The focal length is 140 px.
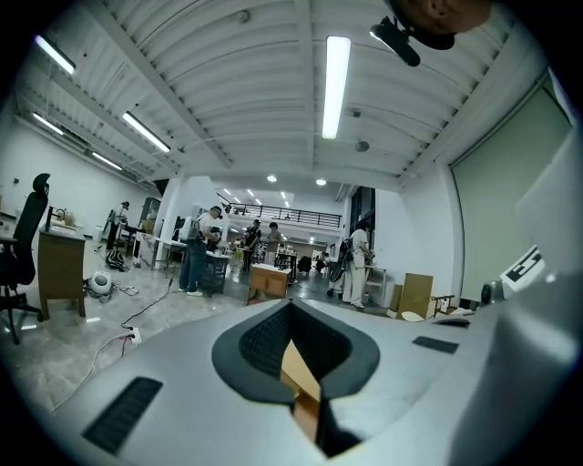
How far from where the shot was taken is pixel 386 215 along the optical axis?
9.753ft

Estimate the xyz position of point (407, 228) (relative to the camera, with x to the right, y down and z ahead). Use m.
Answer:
(2.190, -0.067, 2.119)

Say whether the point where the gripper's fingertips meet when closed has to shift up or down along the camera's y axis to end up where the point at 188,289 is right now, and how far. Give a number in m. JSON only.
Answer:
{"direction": "down", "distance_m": 0.937}

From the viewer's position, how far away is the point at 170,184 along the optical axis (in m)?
3.239

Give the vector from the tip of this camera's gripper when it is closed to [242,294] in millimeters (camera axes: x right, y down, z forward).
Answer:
(-908, 1128, 2306)

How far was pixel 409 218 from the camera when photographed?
207.8 cm

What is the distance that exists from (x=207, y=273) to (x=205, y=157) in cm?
263.1

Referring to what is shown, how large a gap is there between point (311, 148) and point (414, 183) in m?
1.975

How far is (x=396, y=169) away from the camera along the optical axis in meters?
2.164

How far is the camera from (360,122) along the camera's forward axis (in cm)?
147.1

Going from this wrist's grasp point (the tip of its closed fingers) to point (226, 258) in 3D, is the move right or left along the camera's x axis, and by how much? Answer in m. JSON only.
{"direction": "left", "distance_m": 1.245}

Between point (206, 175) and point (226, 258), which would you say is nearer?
point (226, 258)

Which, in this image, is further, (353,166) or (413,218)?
(353,166)

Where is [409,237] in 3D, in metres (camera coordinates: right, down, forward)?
(2.151, 0.084, 2.035)

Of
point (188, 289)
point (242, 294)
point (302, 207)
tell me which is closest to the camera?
point (188, 289)

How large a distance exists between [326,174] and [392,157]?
4.114 feet

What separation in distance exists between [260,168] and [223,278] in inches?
93.12

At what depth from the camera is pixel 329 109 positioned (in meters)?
1.124

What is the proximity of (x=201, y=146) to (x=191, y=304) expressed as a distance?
300.1 centimetres

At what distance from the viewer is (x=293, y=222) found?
190.70 inches

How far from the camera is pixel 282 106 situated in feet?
4.713

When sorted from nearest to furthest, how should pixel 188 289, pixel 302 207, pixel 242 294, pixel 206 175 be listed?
pixel 188 289 < pixel 242 294 < pixel 206 175 < pixel 302 207

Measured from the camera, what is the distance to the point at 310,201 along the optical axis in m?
4.898

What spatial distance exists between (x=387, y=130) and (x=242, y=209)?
15.776 ft

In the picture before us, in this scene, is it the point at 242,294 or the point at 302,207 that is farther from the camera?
the point at 302,207

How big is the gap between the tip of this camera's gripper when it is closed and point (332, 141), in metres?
2.489

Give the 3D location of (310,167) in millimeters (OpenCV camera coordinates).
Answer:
(380, -1234, 2471)
